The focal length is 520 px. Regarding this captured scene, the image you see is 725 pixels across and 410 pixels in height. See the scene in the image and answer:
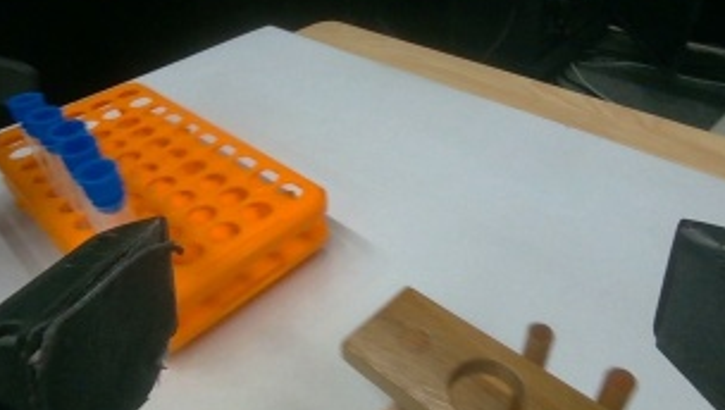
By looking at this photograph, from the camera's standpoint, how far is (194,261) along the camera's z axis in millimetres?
262

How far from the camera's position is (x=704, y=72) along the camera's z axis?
1773 mm

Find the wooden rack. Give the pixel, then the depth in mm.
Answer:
(490, 392), 154 mm

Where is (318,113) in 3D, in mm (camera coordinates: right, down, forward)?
(-40, -82, 467)

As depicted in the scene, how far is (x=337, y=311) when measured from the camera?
0.952ft

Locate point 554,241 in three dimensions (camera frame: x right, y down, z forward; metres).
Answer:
(0.119, 0.023, 0.322)

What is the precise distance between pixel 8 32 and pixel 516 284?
1042 millimetres

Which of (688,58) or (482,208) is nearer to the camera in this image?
(482,208)

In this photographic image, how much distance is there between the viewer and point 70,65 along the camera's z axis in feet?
3.444

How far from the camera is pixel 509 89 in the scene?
520mm

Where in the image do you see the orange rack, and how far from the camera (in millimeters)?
(203, 201), 298 millimeters

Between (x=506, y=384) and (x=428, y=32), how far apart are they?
156.1 cm

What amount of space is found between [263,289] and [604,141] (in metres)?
0.283

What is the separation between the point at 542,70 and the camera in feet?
5.606

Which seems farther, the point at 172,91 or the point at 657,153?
the point at 172,91

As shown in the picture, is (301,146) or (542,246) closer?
(542,246)

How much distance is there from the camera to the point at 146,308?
78 mm

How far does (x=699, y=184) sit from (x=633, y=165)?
1.72 inches

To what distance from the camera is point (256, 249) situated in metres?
0.268
